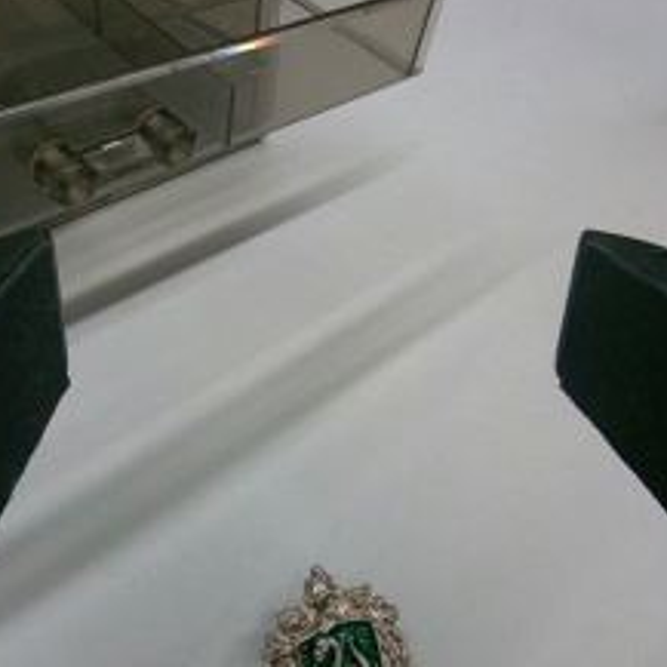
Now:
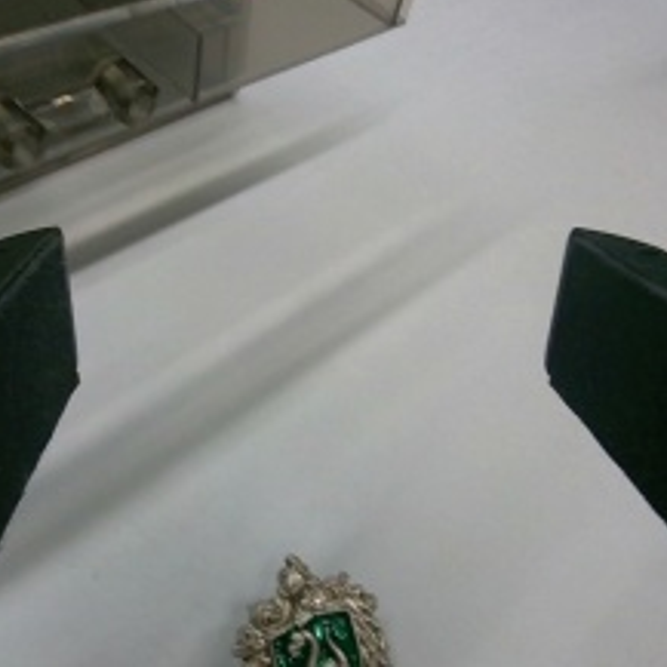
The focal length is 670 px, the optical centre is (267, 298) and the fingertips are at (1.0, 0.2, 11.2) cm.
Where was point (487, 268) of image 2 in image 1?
[505, 300]
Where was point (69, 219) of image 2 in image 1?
[110, 254]
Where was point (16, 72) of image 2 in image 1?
[69, 119]
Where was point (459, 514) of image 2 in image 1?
[480, 533]
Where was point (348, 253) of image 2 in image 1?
[372, 285]
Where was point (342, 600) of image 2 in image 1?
[365, 610]
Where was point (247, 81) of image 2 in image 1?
[275, 127]
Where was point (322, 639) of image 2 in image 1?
[346, 645]
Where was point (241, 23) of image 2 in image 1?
[269, 73]
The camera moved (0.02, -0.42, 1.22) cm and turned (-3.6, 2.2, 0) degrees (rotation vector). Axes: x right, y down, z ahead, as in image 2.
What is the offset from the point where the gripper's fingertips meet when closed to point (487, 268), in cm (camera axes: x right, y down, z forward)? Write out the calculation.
Same point in image 1: (505, 300)
Lens distortion: small
With the camera's turn undone = (505, 300) rotated by (3.6, -2.2, 0) degrees = (477, 258)
Disparity in x = 477 - 487 = -10 px
Pixels from centre = 477 - 267 = 210 px
Depth = (focal length · move right - pixels from centre · move ahead) / disparity = (670 · 0.02 - 210 · 1.22) / (-10) = (13.4 - 256.2) / (-10) = -242.8 / (-10) = 24.3 cm
Right of the camera = (x - centre x) · depth / focal length = (487 - 267) · 24.3 / 670 = 8.0 cm
Down from the camera = (y - centre y) · depth / focal length = (268 - 298) · 24.3 / 670 = -1.1 cm
From the fingertips = (right, down, depth) - fingertips = (8.0, -1.1, 24.3) - (1.0, 0.2, 11.2) = (7.0, -1.3, 13.1) cm
Between the fingers? no
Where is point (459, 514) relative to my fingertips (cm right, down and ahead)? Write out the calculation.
Same point in image 1: (480, 533)
Lens distortion: small
With the camera's turn undone = (480, 533) rotated by (3.6, -2.2, 0) degrees = (448, 484)
Disparity in y = 484 - 514 = -30 px
Pixels from centre = 484 - 298 = 186 px
Depth = (focal length · move down - pixels from centre · move ahead) / disparity = (670 · (-0.42) - 186 · 1.22) / (-30) = (-281.4 - 226.92) / (-30) = -508.32 / (-30) = 16.9 cm
Right of the camera = (x - centre x) · depth / focal length = (459 - 267) · 16.9 / 670 = 4.8 cm
Down from the camera = (y - centre y) · depth / focal length = (514 - 298) · 16.9 / 670 = 5.4 cm
From the fingertips = (right, down, depth) - fingertips = (4.8, 5.4, 16.9) - (1.0, 0.2, 11.2) = (3.8, 5.2, 5.7) cm
Between the fingers? no
